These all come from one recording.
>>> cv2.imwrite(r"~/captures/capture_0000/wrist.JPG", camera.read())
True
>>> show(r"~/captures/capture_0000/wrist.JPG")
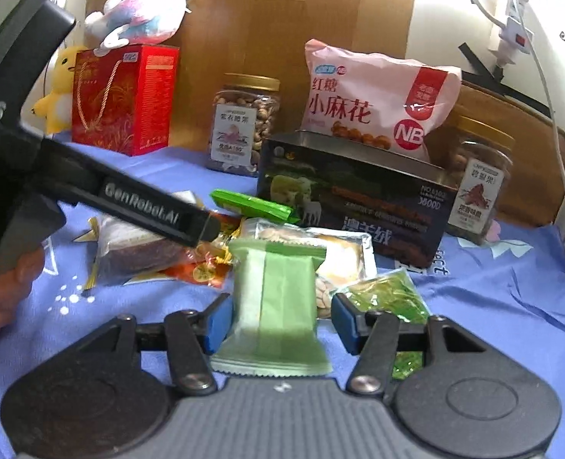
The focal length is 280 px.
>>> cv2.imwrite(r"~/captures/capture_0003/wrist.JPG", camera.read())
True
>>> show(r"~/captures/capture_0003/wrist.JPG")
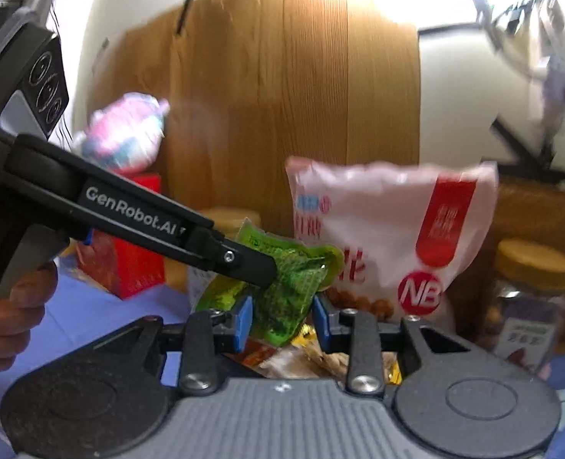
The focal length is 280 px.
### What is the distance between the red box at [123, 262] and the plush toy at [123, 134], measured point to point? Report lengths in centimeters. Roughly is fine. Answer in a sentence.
That's roughly 20 cm.

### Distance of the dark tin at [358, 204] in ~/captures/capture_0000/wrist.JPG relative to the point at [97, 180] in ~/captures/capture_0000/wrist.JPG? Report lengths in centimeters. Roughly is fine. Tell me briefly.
Somewhere around 23 cm.

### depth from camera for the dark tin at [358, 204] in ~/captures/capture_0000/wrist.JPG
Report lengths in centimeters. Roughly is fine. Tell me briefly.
Around 27 cm.

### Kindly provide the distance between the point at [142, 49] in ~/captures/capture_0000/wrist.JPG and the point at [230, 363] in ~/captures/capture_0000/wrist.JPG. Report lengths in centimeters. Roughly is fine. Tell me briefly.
About 46 cm apart.

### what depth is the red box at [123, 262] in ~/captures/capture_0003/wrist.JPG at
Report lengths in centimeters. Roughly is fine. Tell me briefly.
Around 41 cm.

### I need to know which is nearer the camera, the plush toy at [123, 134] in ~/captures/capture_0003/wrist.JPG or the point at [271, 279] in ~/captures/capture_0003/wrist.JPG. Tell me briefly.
The point at [271, 279] in ~/captures/capture_0003/wrist.JPG, by the look of it.

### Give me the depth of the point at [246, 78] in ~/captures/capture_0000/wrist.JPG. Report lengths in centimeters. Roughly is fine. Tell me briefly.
Roughly 37 cm.

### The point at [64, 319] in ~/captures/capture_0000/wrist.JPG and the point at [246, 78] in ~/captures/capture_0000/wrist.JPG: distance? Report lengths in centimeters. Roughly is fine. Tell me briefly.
About 37 cm, straight-line.

